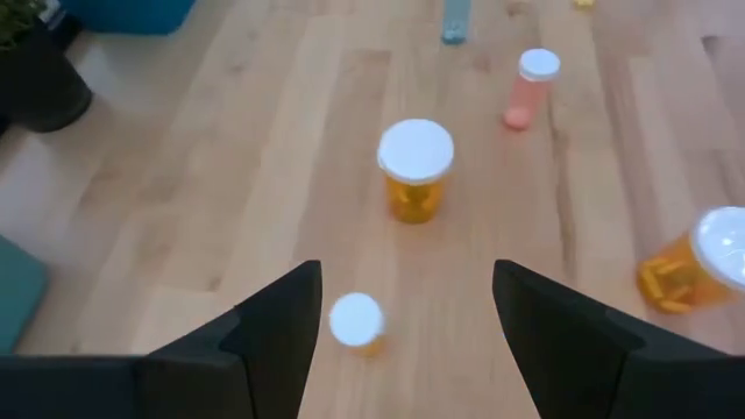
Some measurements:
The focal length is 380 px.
### is the small amber bottle at x=356, y=322 too wide for a gripper opening of 6 cm?
No.

### Look at the small amber bottle at x=356, y=322: is the pink bottle at x=526, y=86 to its left or its right in the photo?
Right.

### Tell me whether the pink bottle at x=526, y=86 needs to go down or up in the image to reach the small amber bottle at x=356, y=322.
Down.

